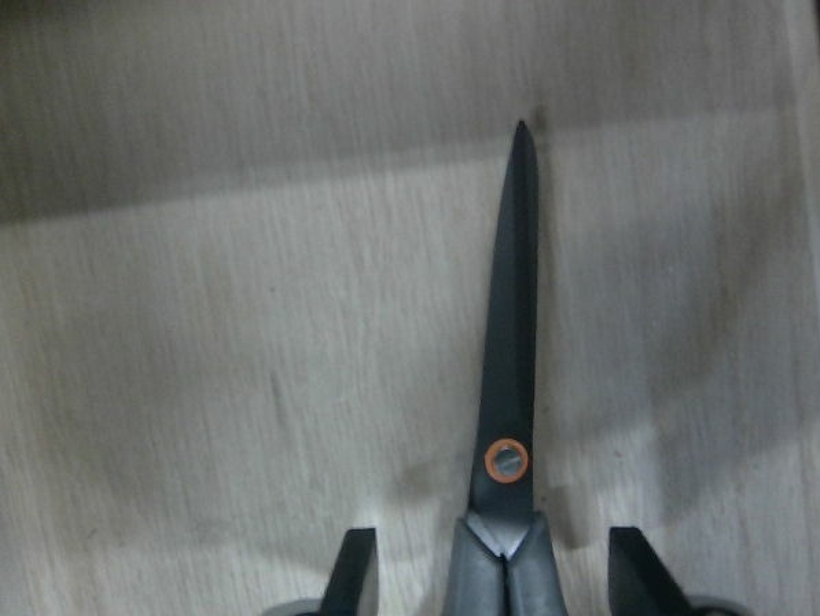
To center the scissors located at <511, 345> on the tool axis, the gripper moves 3 mm right and 57 mm up.
